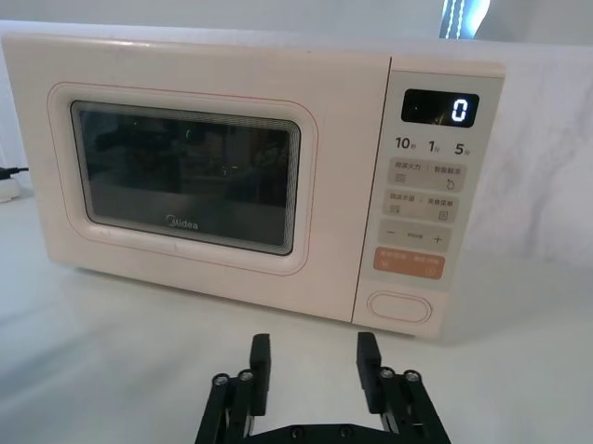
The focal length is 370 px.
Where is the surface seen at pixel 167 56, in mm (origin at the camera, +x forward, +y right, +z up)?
(304, -108, 138)

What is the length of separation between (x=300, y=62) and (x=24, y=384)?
0.329 m

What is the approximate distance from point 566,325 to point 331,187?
318mm

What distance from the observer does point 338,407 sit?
11.14 inches

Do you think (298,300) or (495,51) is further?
(495,51)

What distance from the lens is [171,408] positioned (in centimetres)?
27.2

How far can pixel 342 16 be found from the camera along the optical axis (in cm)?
59.9

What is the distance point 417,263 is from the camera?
31.7cm

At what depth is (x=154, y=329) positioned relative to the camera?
350 mm

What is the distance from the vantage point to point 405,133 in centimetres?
28.3

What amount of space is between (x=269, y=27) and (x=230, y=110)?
0.406 m

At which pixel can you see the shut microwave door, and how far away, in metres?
[186, 177], 0.352 metres

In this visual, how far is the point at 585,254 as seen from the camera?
59.5cm

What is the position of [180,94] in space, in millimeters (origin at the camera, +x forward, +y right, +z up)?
(315, -100, 110)

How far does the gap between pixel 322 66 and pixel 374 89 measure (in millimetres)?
44

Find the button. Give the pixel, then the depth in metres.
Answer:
(398, 307), 0.336 metres

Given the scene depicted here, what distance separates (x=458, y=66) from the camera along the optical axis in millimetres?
260

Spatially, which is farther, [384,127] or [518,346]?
[518,346]

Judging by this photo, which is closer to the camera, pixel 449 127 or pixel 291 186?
pixel 449 127
